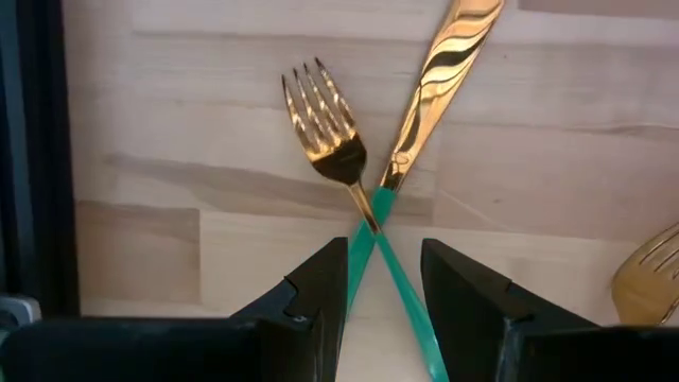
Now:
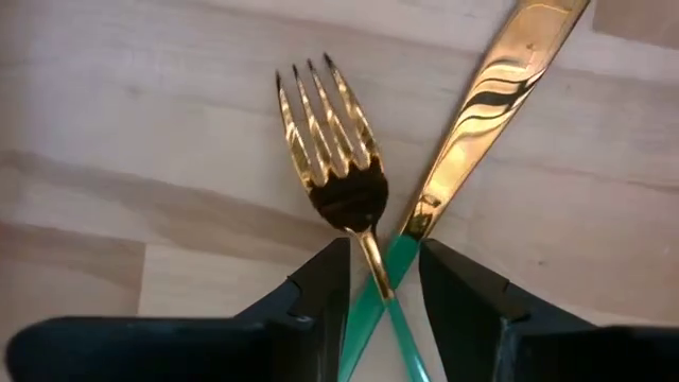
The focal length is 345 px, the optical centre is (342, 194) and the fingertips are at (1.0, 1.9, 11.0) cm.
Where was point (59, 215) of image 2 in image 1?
[141, 196]
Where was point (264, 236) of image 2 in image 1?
[283, 198]
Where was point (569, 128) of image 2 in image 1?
[509, 90]
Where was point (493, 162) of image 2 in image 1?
[449, 123]
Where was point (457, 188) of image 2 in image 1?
[421, 147]
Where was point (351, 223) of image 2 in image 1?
[343, 177]
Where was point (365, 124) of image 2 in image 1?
[346, 109]
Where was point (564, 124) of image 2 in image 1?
[505, 87]
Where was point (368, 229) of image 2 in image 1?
[356, 182]
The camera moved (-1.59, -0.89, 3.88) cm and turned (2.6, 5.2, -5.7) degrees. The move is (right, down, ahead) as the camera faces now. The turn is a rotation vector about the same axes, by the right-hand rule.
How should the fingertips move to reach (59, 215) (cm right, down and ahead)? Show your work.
Match in image 1: (141, 196)
Lens distortion: small
With the camera's turn undone = (141, 196) rotated by (-2.6, -5.2, 5.7) degrees = (97, 189)
Disparity in x = 97 − 59 = 38 px
Pixels from centre = 97 − 342 = -245 px
Depth = (focal length × move right − pixels from centre × move ahead) / disparity = (345 × (-1.59) − (-245) × 3.88) / 38 = (-548.55 − (-950.6)) / 38 = 402.05 / 38 = 10.6 cm
Right of the camera = (x − centre x) × depth / focal length = (59 − 342) × 10.6 / 345 = -8.7 cm
Down from the camera = (y − centre y) × depth / focal length = (215 − 194) × 10.6 / 345 = 0.6 cm
Offset = (right, down, depth) − fingertips = (-8.7, 0.6, 10.6) − (1.0, 1.9, 11.0) = (-9.7, -1.3, -0.4) cm
Between the fingers? no
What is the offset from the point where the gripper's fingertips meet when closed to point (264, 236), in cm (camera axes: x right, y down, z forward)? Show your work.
Match in image 1: (283, 198)
Lens distortion: small
With the camera's turn undone = (283, 198) rotated by (-2.6, -5.2, 5.7) degrees = (249, 206)
Disparity in y = 206 − 236 = -30 px
Pixels from centre = 206 − 194 = 12 px
Depth = (focal length × move down − pixels from centre × move ahead) / disparity = (345 × (-0.89) − 12 × 3.88) / (-30) = (-307.05 − 46.56) / (-30) = -353.61 / (-30) = 11.8 cm
Right of the camera = (x − centre x) × depth / focal length = (264 − 342) × 11.8 / 345 = -2.7 cm
Down from the camera = (y − centre y) × depth / focal length = (236 − 194) × 11.8 / 345 = 1.4 cm
Offset = (right, down, depth) − fingertips = (-2.7, 1.4, 11.8) − (1.0, 1.9, 11.0) = (-3.7, -0.5, 0.8) cm
Between the fingers? maybe
